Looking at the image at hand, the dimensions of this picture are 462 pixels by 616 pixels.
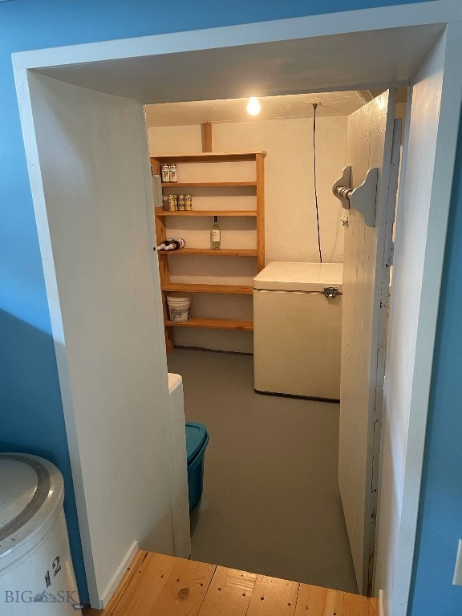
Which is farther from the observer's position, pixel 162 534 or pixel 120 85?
pixel 162 534

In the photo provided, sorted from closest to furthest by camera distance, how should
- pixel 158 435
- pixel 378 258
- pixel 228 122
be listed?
pixel 378 258, pixel 158 435, pixel 228 122

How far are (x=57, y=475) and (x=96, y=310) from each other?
443mm

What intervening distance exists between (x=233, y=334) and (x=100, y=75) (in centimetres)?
336

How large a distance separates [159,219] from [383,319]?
3044mm

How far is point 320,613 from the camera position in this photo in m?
1.27

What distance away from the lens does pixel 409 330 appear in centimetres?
99

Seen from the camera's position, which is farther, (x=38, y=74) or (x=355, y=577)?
(x=355, y=577)

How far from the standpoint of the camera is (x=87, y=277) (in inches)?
47.3

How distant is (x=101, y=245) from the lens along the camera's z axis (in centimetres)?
126

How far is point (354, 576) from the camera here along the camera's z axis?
6.40ft

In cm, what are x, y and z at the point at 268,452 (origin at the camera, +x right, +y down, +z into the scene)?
(24, 93, 283)

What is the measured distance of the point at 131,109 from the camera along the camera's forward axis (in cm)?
139

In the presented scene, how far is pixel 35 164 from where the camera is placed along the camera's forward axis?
1.00m

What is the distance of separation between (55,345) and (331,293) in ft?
7.60

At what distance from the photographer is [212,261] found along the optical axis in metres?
4.16

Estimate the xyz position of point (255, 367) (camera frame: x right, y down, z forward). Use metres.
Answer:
(0.19, 0.47, 3.50)

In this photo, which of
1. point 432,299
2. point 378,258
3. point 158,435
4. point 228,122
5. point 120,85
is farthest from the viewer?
point 228,122

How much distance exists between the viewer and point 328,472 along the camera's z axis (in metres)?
2.64

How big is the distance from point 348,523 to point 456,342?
1528 mm

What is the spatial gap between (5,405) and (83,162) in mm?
709

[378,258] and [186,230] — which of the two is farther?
[186,230]

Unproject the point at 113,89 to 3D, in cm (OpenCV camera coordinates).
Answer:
(-32, -60, 121)
